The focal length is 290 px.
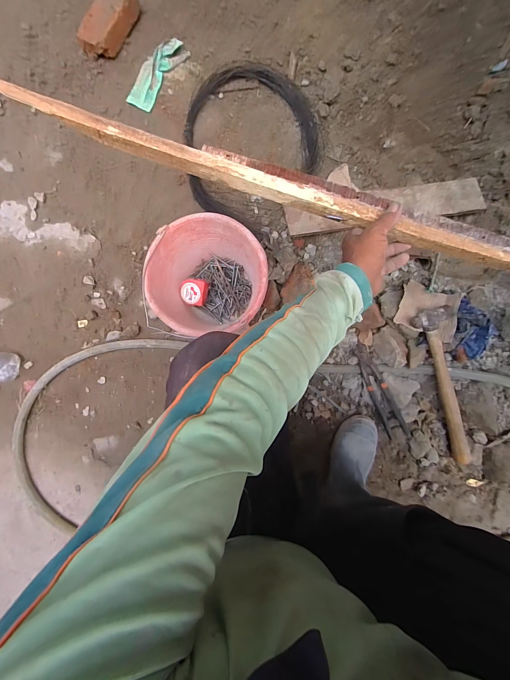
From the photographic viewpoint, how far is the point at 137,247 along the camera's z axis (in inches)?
28.99

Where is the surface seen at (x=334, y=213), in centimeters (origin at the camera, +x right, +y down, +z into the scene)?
(11.4, -18.0, 41.0)

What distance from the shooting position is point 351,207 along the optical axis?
0.406 m

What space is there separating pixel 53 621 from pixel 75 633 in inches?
0.46

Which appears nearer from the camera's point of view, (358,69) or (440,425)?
(440,425)

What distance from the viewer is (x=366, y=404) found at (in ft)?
2.229

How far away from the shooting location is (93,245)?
724 mm

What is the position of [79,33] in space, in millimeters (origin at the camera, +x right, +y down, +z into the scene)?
(-431, -754, 707)

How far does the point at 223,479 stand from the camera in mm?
200

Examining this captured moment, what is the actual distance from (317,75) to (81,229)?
72.1cm

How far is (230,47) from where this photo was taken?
2.466 ft

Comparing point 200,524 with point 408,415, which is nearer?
point 200,524

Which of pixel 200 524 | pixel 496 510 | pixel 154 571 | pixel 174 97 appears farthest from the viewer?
pixel 174 97

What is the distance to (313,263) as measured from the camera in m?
0.715

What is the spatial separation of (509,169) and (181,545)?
1.037m

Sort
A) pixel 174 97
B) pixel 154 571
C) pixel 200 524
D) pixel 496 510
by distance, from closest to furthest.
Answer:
pixel 154 571, pixel 200 524, pixel 496 510, pixel 174 97

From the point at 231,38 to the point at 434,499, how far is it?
4.116 feet

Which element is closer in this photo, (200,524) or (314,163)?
(200,524)

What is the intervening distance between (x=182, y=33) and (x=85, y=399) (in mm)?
978

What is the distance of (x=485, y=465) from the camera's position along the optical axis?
25.61 inches

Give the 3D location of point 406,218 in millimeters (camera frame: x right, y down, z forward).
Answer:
(217, -174, 413)

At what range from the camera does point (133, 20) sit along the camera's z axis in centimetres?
72.7

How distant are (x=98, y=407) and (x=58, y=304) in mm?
279
